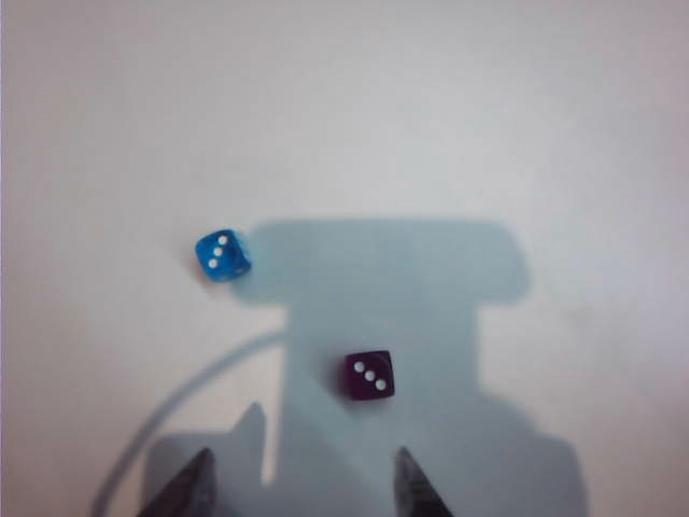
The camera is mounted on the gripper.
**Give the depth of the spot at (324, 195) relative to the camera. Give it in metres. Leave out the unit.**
0.149

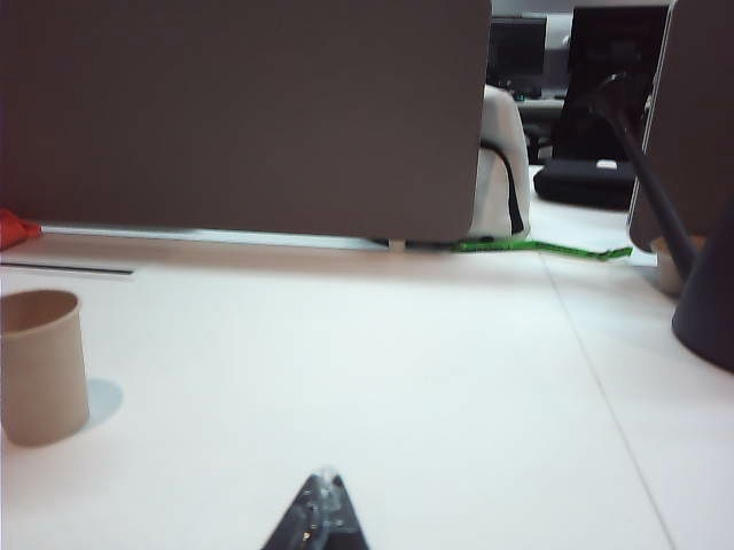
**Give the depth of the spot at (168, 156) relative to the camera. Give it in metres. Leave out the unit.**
0.715

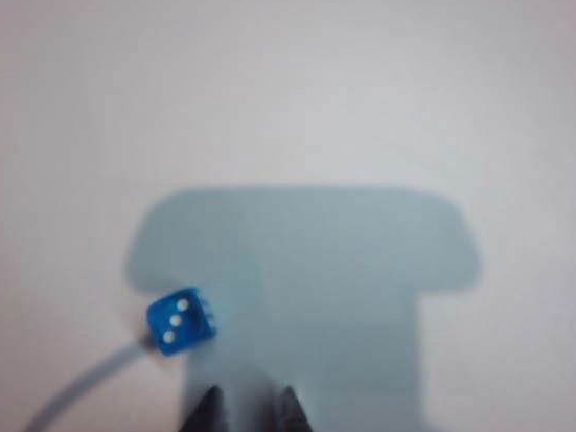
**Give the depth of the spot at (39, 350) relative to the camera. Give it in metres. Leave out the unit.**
0.113

